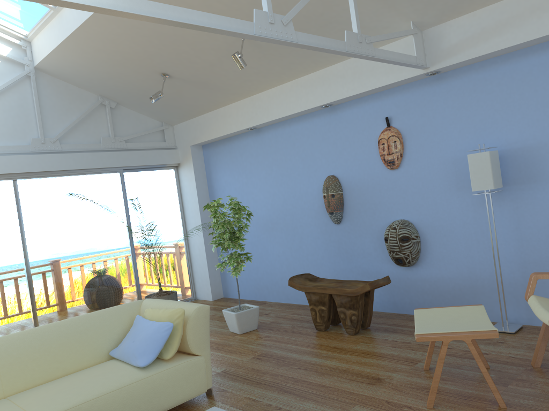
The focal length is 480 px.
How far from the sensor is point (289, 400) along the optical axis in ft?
10.2

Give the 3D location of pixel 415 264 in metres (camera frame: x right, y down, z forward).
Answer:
(1.35, 0.56, 4.56)

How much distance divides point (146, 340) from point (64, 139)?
3.63 m

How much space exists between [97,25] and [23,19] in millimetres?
1266

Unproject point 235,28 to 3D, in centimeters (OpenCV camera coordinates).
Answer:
(-21, -96, 258)

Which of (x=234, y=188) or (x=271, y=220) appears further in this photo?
(x=234, y=188)

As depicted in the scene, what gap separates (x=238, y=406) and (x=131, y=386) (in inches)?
27.7

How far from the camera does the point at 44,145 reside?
5.63m

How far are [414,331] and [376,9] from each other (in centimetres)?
273

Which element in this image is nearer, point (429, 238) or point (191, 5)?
point (191, 5)

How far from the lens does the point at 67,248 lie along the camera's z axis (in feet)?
18.8

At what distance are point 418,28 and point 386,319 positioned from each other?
2677 mm

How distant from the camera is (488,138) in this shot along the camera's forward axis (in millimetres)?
3944

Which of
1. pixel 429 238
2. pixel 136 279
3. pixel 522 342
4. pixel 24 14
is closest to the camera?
pixel 522 342

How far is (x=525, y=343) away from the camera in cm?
351

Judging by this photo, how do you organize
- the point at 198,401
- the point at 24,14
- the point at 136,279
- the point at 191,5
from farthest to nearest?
1. the point at 136,279
2. the point at 24,14
3. the point at 191,5
4. the point at 198,401

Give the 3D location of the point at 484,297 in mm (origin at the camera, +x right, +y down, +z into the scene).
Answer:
(1821, 796, 4115)

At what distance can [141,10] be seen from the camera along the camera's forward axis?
2.19 m

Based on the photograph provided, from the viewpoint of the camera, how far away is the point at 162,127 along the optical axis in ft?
22.1

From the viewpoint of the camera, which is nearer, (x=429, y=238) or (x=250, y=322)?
(x=429, y=238)

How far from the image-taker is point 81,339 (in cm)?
334

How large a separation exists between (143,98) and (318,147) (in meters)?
2.44

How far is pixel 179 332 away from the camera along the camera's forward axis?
125 inches
